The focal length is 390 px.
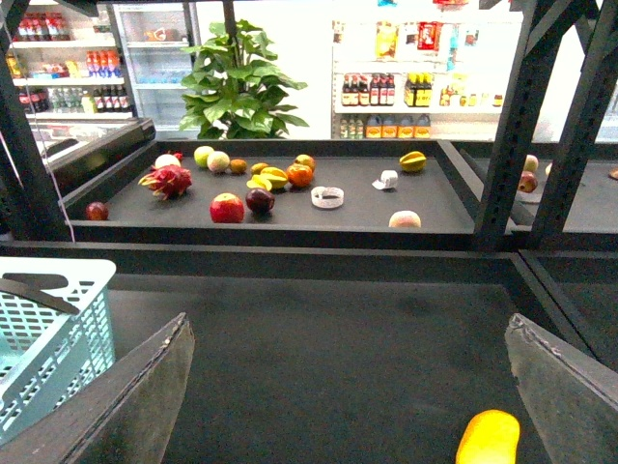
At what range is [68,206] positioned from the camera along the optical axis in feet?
3.440

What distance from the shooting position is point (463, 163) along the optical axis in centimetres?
128.8

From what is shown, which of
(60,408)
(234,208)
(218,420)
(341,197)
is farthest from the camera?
(341,197)

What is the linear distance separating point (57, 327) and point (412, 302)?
0.604 m

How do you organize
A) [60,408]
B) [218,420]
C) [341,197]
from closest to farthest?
[60,408] < [218,420] < [341,197]

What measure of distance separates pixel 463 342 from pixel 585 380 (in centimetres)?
66.7

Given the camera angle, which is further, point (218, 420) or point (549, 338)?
point (218, 420)

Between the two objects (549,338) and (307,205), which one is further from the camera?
(307,205)

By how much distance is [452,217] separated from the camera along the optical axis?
1.087 metres

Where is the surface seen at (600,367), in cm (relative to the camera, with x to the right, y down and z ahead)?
(5.8, 2.6, 7.6)

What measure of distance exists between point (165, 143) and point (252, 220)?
29.20 inches

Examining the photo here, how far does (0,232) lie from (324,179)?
932mm

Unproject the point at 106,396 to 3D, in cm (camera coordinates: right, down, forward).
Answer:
(-3.7, 2.9, 6.9)

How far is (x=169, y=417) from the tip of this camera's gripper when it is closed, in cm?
4.5

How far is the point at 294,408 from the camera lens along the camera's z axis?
57.8 centimetres

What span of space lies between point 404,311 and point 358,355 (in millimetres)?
147

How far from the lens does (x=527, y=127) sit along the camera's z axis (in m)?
0.694

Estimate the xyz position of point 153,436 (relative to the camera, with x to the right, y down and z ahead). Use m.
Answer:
(-0.033, 0.042, 0.080)

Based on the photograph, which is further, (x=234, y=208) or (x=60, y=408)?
(x=234, y=208)

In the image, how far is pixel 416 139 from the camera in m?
1.535

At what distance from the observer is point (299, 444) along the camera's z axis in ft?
1.736

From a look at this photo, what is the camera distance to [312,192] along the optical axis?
1224 millimetres

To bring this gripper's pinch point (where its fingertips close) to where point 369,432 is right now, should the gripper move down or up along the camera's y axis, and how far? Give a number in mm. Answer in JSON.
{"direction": "down", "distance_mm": 255}

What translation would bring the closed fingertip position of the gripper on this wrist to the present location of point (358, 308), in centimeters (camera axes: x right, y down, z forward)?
(9.0, 12.1, 66.4)

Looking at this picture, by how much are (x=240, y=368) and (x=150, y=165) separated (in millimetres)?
1115

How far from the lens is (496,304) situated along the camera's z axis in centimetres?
76.4

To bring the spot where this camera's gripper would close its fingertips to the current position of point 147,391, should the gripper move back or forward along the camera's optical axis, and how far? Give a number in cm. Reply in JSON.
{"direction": "back", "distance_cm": 2.4}
